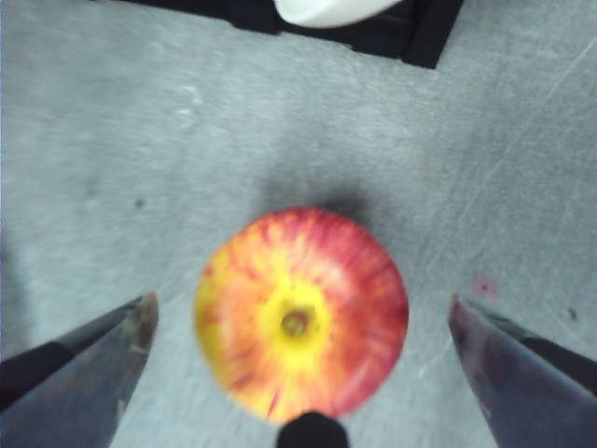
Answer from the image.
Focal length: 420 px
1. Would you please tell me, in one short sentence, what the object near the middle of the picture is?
It is a red and yellow apple.
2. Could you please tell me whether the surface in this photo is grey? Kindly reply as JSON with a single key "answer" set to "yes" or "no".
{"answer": "yes"}
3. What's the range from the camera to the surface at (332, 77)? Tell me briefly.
Looks like 20.6 centimetres.
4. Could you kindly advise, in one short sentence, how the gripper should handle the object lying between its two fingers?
Please close the fingers gently around its sides so that it isn't bruised and doesn't roll away.
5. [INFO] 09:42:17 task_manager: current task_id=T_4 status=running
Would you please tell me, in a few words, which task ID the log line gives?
The task ID is T_4.
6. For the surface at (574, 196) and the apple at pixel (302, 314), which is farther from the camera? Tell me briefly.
The surface at (574, 196) lies farther out.
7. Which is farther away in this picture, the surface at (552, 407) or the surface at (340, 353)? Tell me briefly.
The surface at (340, 353) sits farther back.
